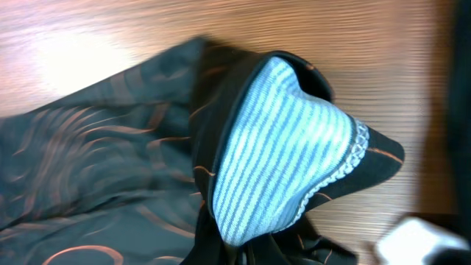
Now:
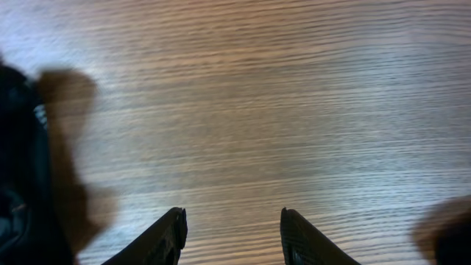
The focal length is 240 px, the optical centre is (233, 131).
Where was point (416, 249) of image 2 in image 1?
out of view
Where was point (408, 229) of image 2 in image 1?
out of view
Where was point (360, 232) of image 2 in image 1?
out of view
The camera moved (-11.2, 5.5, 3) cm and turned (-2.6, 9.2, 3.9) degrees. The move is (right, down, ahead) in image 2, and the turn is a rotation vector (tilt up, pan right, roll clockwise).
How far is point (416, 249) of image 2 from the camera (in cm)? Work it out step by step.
In image 1: out of view, so can't triangulate
Depth ≈ 20.3 cm
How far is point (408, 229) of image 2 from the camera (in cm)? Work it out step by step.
In image 1: out of view, so can't triangulate
Depth ≈ 19.8 cm
